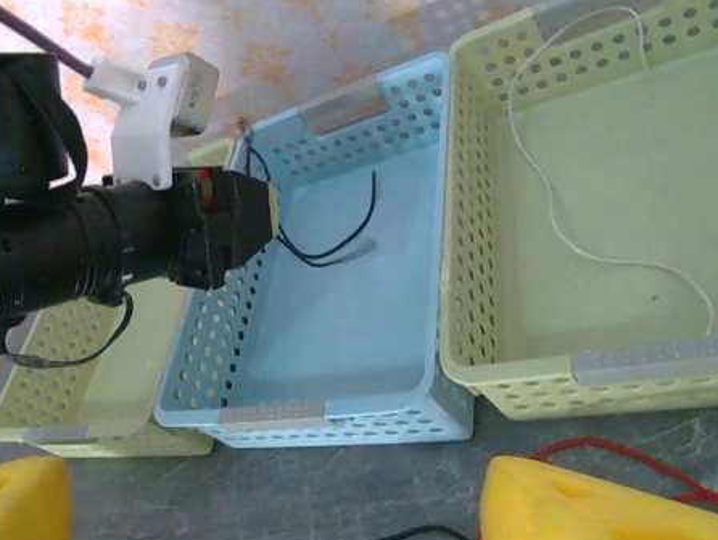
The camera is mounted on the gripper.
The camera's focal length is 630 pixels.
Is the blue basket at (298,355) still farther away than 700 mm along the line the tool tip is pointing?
no
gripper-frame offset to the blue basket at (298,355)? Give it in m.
0.018 m to the right, 0.223 m down and 0.346 m forward
